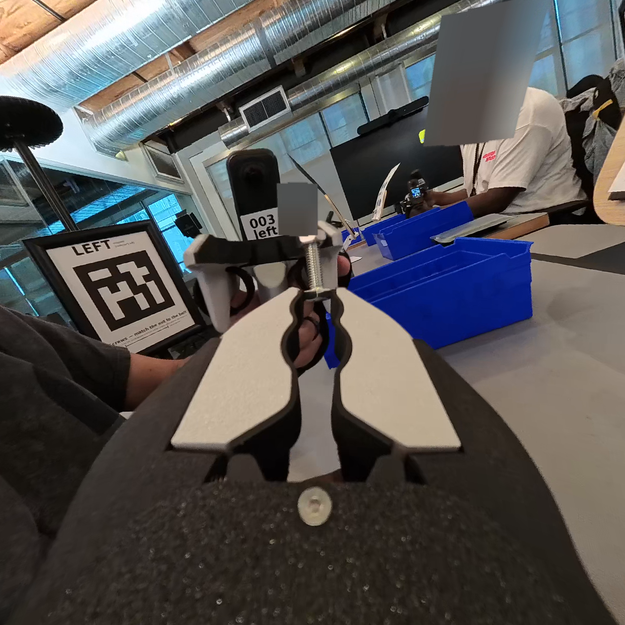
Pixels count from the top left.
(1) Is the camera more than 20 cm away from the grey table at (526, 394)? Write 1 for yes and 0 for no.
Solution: 1
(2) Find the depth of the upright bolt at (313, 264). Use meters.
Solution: 0.137 m
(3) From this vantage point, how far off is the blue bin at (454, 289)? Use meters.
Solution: 0.353 m
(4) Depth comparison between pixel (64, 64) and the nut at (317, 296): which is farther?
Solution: pixel (64, 64)
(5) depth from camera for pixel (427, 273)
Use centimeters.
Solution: 54.6 cm
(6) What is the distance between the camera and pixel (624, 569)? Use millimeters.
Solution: 136 mm
